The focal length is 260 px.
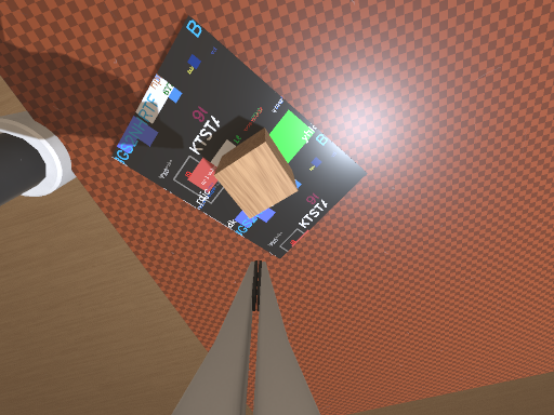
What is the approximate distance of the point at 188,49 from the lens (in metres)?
0.252

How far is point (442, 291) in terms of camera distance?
0.452 metres

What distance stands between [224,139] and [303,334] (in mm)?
384

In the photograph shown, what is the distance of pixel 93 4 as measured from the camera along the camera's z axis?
241mm

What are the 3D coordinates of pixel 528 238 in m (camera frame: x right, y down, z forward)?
(0.388, 0.048, 0.404)

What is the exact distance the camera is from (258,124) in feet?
0.948

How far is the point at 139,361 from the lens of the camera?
6.009 feet

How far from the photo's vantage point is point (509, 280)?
44.8cm

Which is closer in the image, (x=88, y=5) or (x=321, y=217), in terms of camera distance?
(x=88, y=5)

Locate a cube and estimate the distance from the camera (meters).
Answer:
(255,174), 0.254 meters

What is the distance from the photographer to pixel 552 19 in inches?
10.48

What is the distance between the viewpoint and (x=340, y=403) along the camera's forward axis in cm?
62.1

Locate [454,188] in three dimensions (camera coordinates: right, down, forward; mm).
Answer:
(241, -26, 355)

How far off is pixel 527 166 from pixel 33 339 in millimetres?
2466

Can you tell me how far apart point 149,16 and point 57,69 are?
110 mm

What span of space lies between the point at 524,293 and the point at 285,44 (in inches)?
22.49

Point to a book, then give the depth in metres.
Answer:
[215, 120], 0.284 metres

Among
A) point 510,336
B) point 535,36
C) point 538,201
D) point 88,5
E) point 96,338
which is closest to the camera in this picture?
point 88,5

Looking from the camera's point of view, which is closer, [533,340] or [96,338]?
[533,340]
